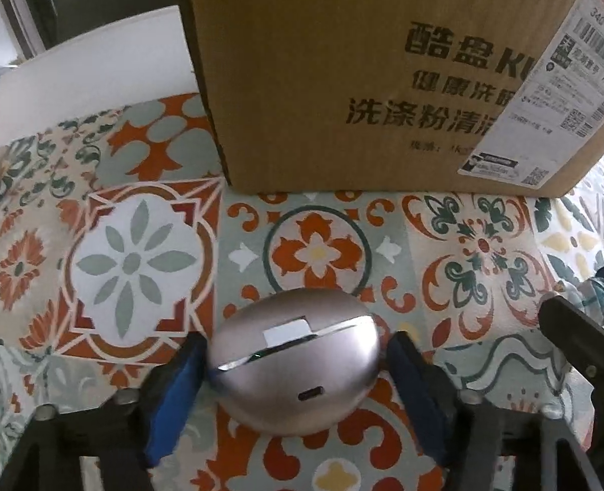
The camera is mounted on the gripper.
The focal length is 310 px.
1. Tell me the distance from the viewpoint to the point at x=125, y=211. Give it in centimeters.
The range from the camera to the point at x=125, y=211 is 15.1 cm.
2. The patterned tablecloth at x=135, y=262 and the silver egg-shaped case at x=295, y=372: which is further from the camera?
Between the patterned tablecloth at x=135, y=262 and the silver egg-shaped case at x=295, y=372, the object deeper in the scene is the patterned tablecloth.
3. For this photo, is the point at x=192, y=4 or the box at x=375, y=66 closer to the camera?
Of the point at x=192, y=4 and the box at x=375, y=66, nearest the camera position is the point at x=192, y=4.
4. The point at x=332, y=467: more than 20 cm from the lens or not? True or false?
False.
